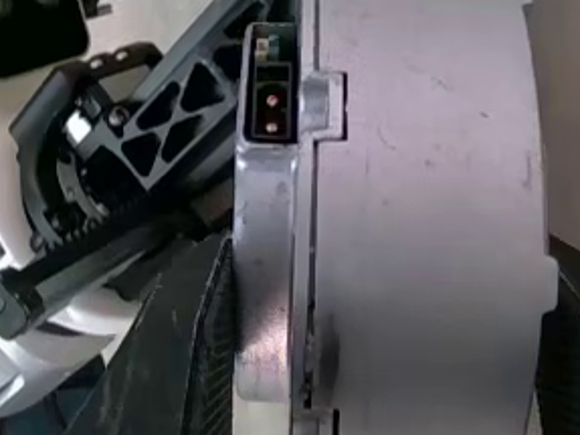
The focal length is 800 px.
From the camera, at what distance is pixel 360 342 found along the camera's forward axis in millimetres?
83

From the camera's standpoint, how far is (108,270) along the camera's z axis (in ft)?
0.548

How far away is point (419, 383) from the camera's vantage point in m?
0.085

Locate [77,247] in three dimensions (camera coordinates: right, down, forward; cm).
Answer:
(-4.3, 0.6, 16.2)

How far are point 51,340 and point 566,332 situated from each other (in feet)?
0.638

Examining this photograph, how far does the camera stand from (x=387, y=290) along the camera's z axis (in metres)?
0.082

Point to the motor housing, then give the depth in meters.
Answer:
(411,225), 0.081 meters

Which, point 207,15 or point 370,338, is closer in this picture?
point 370,338

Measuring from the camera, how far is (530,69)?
0.279ft

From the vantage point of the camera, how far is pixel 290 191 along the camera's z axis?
0.090 metres

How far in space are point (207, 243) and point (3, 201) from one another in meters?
0.118

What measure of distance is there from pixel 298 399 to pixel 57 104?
118mm

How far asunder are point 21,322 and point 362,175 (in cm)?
9.9

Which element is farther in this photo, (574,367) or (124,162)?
(124,162)

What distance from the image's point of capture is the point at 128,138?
165mm

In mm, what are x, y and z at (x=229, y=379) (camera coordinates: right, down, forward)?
(-6, 17, 86)

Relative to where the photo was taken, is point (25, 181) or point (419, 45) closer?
point (419, 45)

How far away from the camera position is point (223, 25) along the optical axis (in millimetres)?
141
